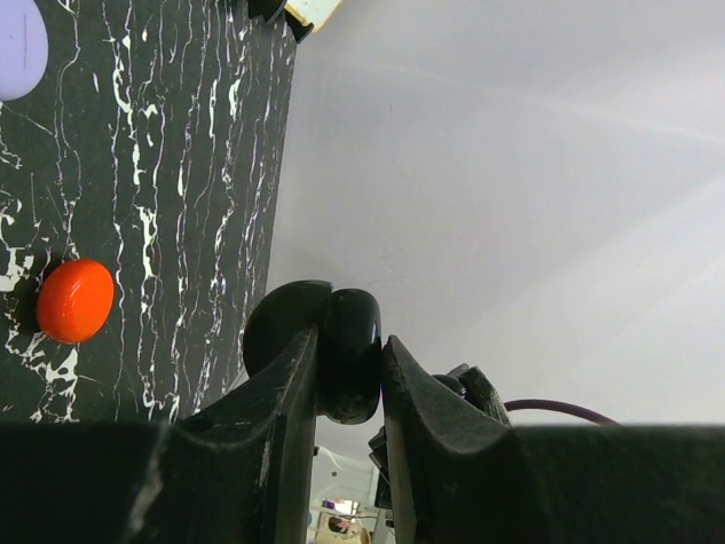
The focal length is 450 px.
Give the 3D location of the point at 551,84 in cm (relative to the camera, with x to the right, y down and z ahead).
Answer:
(28.9, -28.8, 68.8)

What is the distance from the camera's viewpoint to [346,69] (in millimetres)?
705

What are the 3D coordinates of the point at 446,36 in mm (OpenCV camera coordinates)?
(127, -359, 682)

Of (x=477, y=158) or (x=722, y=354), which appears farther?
(x=722, y=354)

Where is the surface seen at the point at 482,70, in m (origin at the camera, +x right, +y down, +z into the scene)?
(0.185, -0.310, 0.691)

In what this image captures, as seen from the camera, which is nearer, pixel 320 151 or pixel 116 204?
pixel 116 204

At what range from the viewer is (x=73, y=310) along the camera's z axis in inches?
9.53

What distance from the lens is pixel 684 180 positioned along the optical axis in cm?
70.6

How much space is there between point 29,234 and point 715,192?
0.876 metres

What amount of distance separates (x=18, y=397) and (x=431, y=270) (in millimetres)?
634

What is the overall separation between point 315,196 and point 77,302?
54.9 cm

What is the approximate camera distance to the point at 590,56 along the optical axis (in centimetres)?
67.3

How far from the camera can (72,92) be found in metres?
0.234

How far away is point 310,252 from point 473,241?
0.282 metres

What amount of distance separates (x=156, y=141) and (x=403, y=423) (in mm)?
321

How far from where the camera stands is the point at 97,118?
260mm

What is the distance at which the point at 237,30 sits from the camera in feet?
1.427

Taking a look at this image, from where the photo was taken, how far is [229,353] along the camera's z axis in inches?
25.32

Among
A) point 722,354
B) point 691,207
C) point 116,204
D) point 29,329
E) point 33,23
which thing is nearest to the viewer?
point 33,23

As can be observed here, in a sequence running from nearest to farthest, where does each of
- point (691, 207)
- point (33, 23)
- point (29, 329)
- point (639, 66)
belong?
1. point (33, 23)
2. point (29, 329)
3. point (639, 66)
4. point (691, 207)

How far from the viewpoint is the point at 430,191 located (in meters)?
0.750

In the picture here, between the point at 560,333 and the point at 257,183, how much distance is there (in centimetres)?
57.6

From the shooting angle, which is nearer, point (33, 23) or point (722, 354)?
point (33, 23)
